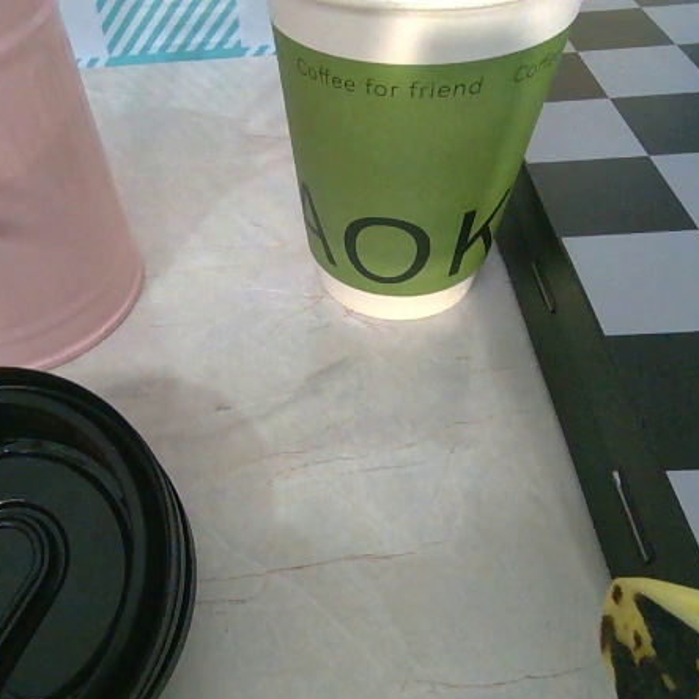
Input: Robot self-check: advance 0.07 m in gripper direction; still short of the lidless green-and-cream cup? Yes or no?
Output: Yes
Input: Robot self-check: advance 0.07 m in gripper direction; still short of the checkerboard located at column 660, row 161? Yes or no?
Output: Yes
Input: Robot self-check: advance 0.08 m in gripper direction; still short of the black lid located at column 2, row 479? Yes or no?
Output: No
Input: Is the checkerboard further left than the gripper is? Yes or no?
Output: No
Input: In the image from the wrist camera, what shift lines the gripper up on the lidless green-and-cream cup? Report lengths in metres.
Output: I'd say 0.030 m to the right and 0.068 m up.
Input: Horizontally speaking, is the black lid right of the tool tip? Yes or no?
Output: No
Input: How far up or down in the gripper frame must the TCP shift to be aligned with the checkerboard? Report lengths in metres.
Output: You need 0.048 m up.
